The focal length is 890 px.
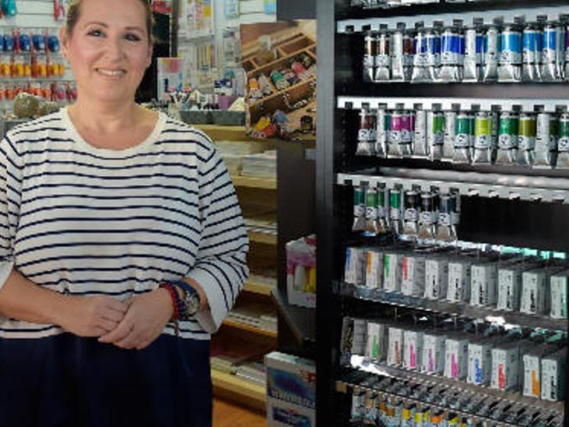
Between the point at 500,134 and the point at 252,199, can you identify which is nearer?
the point at 500,134

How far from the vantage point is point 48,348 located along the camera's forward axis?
1771 millimetres

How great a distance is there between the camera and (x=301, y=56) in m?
3.05

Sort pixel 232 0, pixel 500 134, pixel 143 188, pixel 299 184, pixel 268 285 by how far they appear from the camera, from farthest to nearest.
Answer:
pixel 232 0 > pixel 268 285 > pixel 299 184 > pixel 500 134 > pixel 143 188

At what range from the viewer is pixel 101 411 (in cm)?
180

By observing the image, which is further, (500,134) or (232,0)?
(232,0)

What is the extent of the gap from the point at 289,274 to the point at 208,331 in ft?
4.61

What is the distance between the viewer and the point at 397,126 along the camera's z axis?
8.81 ft

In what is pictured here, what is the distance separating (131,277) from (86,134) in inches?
12.0

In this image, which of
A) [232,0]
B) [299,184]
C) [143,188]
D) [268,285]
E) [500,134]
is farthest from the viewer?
[232,0]

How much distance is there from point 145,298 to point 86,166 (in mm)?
283

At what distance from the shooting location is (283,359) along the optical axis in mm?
3259

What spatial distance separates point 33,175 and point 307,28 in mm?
1506

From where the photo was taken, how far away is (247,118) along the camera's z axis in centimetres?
318

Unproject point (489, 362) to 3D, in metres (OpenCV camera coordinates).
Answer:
(0.59, 0.43, 2.62)

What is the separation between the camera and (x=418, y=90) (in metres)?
2.87

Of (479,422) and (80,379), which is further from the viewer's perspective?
(479,422)

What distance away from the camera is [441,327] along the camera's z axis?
281cm

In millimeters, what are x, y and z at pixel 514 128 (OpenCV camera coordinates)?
(626, -230, 2477)

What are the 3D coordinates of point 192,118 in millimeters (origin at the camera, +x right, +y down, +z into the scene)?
(-498, -517, 4801)

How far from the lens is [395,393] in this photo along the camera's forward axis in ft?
9.18

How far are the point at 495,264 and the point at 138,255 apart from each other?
49.5 inches

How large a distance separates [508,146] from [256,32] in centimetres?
103
